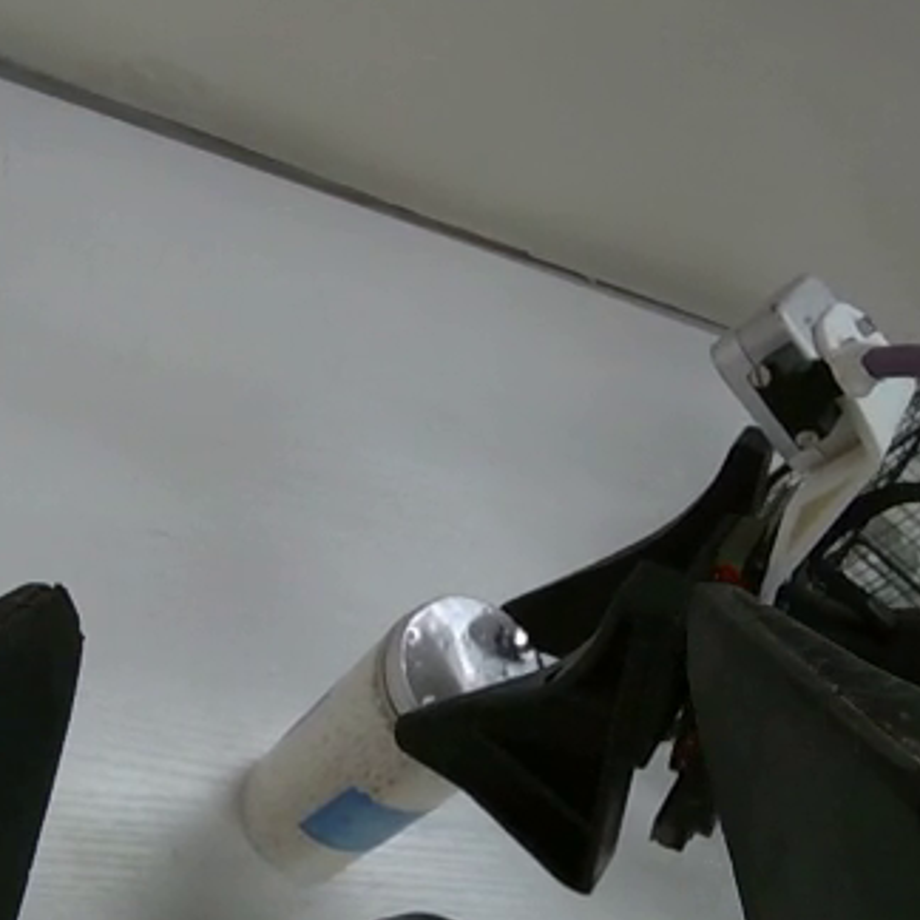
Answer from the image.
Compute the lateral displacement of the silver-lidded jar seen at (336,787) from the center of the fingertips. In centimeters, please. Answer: left 2.4
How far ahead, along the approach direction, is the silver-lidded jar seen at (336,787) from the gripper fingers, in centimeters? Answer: 8.4
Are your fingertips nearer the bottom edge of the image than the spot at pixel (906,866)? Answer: no
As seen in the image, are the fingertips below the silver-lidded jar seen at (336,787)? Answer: no
